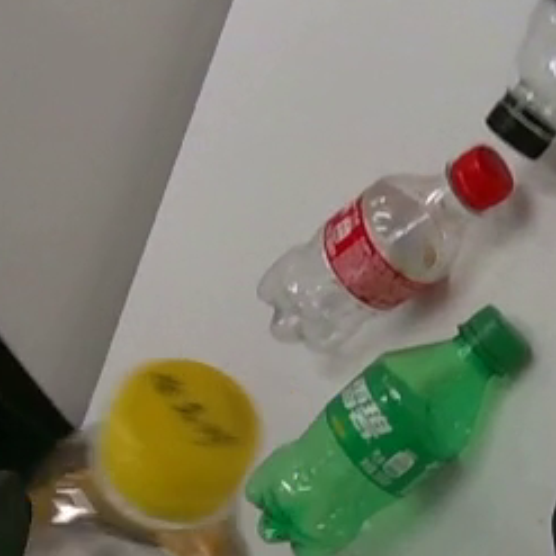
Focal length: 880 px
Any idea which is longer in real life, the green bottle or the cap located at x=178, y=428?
green bottle
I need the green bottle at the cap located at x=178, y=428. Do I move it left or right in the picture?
left
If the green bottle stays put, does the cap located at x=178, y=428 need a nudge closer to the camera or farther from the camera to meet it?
farther
